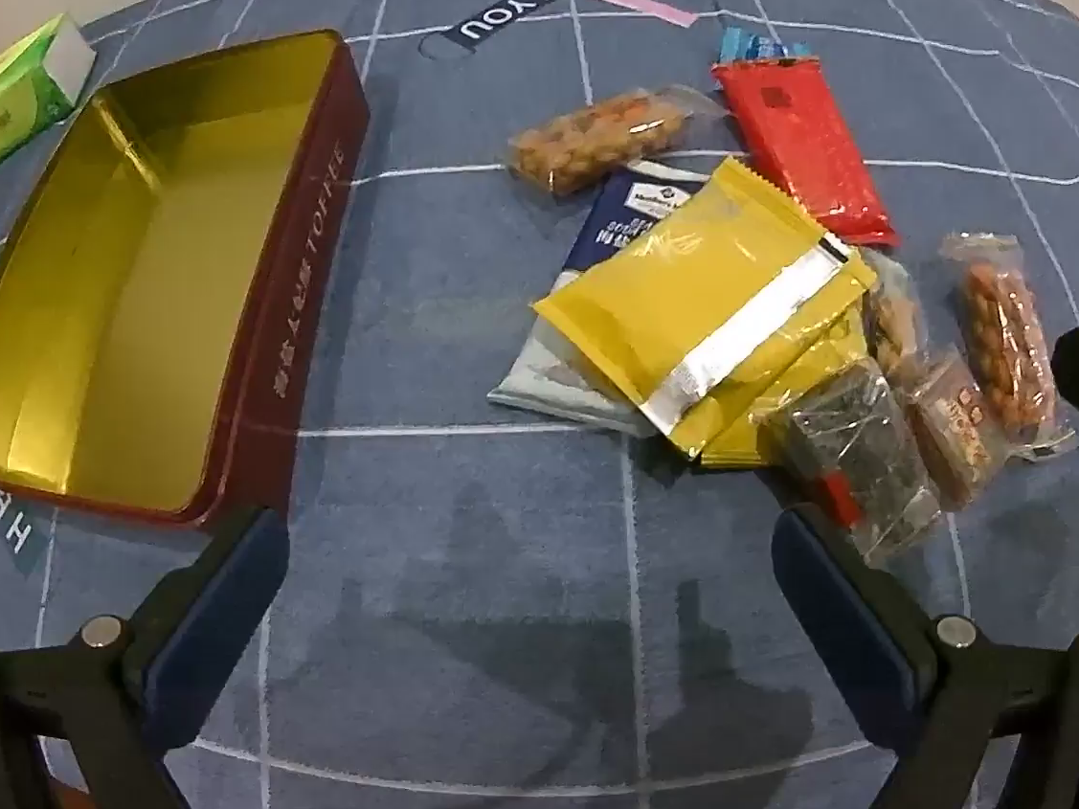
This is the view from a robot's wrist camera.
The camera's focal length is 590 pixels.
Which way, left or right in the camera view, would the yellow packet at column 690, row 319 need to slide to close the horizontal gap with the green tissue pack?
left
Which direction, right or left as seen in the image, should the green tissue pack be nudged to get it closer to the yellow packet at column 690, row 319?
right
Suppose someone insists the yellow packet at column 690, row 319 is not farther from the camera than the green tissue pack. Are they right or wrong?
right
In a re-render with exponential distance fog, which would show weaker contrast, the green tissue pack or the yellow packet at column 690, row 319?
the green tissue pack
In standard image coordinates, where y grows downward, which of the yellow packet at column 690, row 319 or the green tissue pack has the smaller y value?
the green tissue pack
